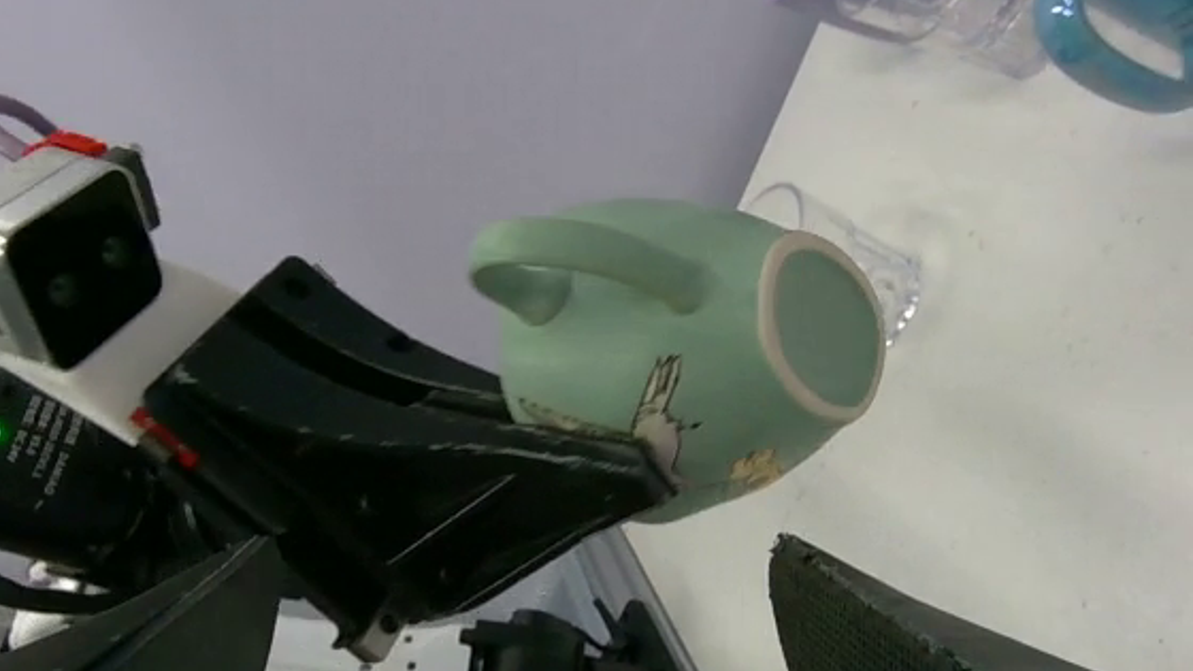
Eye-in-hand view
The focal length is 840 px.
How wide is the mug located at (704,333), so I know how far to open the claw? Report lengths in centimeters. Looks like 9cm.
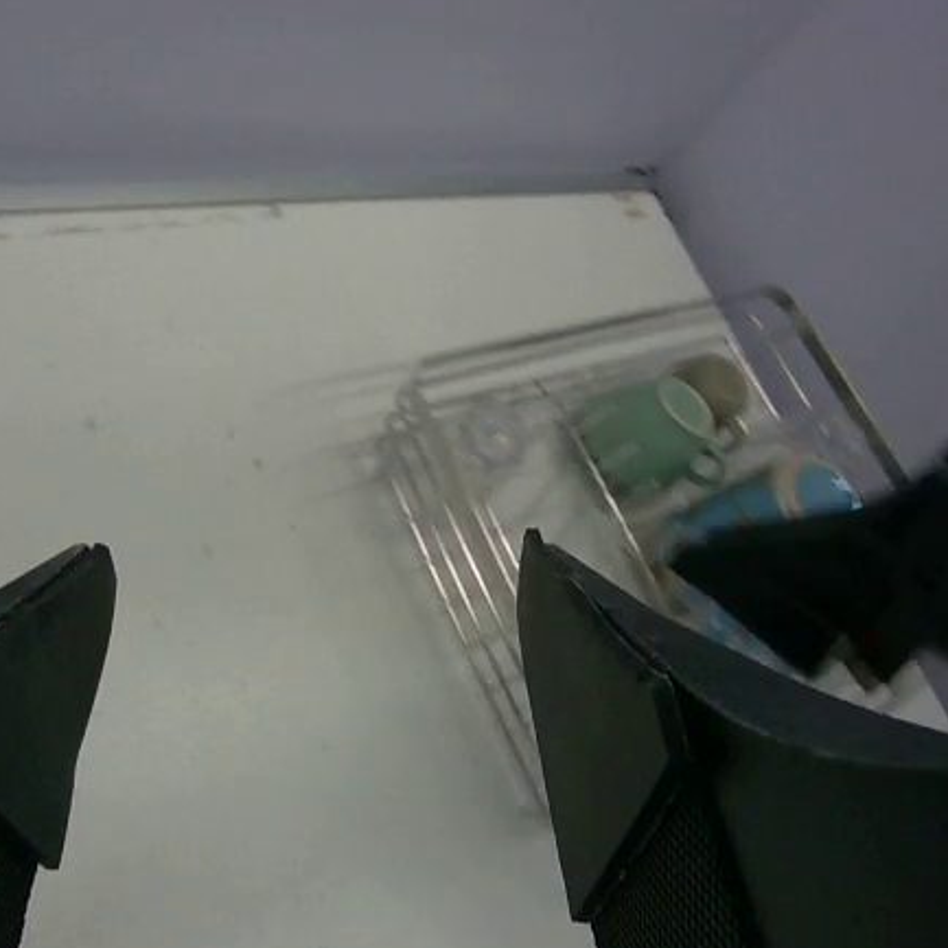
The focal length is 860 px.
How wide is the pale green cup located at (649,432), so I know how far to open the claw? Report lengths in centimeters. Looks like 9cm.
